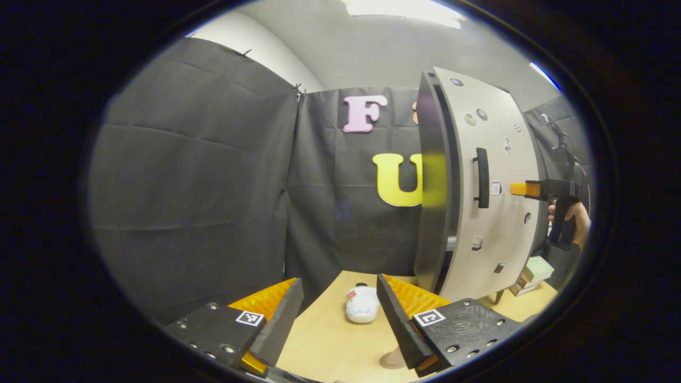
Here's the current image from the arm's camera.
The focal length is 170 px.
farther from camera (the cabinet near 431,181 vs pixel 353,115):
Pixel 353,115
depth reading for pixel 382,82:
202.9cm
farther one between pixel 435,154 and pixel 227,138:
Pixel 227,138
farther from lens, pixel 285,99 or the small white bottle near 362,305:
Pixel 285,99
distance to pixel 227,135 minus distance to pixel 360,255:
-27.9cm
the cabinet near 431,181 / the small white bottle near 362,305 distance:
53.7cm
